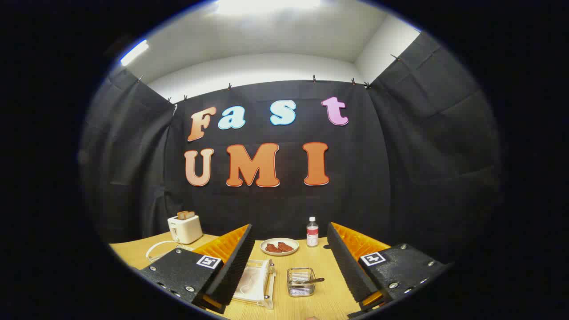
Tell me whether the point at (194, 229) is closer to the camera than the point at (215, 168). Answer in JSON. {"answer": true}
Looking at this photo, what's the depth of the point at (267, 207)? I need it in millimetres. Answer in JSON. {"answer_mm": 890}
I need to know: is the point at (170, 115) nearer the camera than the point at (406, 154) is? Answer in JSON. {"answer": false}
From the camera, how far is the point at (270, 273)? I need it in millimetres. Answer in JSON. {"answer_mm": 398}
